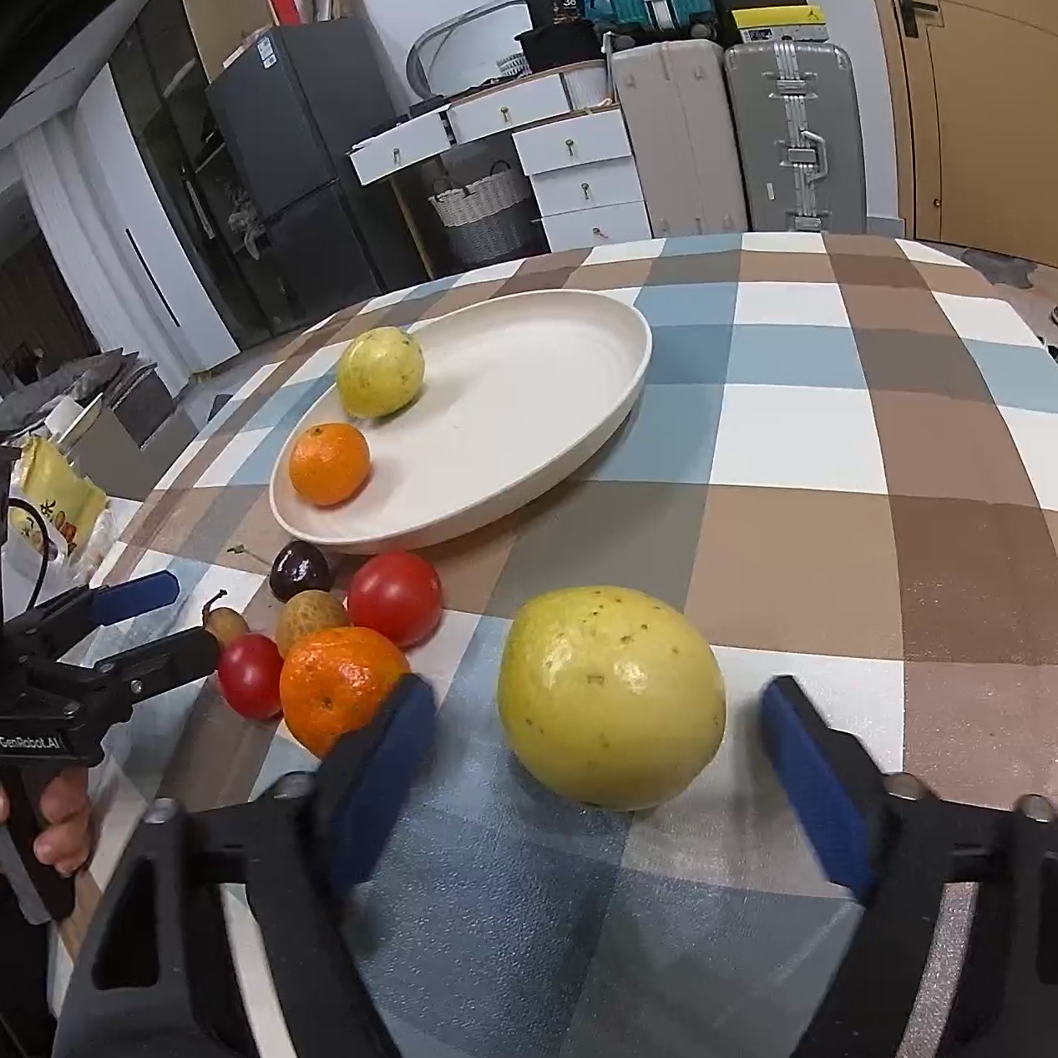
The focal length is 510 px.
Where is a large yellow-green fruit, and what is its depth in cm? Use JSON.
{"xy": [611, 689], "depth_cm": 11.0}
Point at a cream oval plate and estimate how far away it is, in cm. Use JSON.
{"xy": [532, 380], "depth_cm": 31.1}
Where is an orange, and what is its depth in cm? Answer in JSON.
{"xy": [337, 674], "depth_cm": 15.0}
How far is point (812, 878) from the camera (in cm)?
11.5
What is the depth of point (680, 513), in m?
0.21
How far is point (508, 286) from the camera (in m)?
0.47
